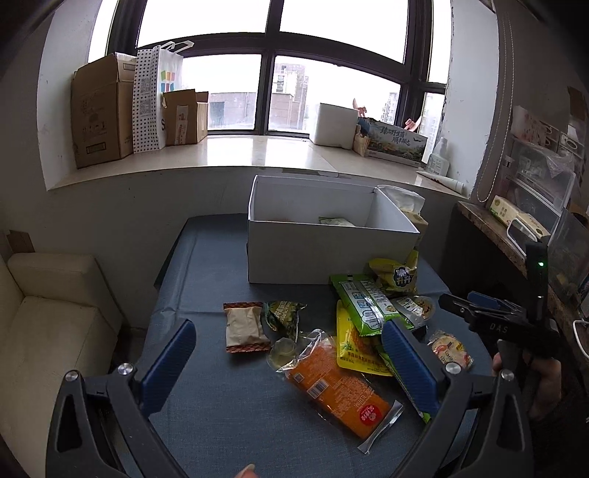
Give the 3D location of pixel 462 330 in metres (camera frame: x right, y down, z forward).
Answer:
(0.333, 0.146, 0.325)

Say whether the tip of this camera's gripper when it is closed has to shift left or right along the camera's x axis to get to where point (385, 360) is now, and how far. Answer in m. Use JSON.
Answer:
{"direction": "right", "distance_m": 0.123}

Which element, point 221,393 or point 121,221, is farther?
point 121,221

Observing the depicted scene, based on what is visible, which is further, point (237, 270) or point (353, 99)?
point (353, 99)

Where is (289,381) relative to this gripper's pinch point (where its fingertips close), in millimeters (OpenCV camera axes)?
(-1, 109, 100)

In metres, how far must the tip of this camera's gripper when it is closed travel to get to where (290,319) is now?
0.17

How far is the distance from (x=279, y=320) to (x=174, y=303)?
0.567ft

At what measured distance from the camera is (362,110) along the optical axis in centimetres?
83.6

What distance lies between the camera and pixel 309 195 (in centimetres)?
50.3

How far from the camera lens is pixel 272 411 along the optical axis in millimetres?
217

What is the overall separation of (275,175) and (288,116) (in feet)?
2.03

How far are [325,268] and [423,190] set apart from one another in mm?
465

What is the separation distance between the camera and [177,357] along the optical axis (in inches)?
3.32

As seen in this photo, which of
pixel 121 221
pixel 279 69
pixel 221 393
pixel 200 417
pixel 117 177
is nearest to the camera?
pixel 200 417

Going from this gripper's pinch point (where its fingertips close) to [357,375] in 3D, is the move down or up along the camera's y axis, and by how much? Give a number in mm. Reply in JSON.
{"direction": "down", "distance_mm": 108}

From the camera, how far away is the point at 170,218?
53.3 centimetres

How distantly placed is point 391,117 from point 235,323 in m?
1.23

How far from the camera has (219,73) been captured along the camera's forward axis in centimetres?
73.4

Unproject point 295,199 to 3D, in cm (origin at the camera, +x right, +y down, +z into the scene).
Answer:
(1.1, -12.7, 50.5)

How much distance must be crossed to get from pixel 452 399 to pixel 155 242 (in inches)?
26.93

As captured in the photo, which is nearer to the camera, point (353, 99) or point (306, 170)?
point (306, 170)

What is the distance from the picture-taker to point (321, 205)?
0.52m

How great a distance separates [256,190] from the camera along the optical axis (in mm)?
474

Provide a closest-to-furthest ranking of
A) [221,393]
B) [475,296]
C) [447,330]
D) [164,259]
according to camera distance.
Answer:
1. [221,393]
2. [475,296]
3. [447,330]
4. [164,259]

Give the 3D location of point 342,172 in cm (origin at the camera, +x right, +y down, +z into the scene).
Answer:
(13.3, -20.7, 53.6)

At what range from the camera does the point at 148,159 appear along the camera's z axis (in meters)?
0.54

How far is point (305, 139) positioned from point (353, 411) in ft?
3.32
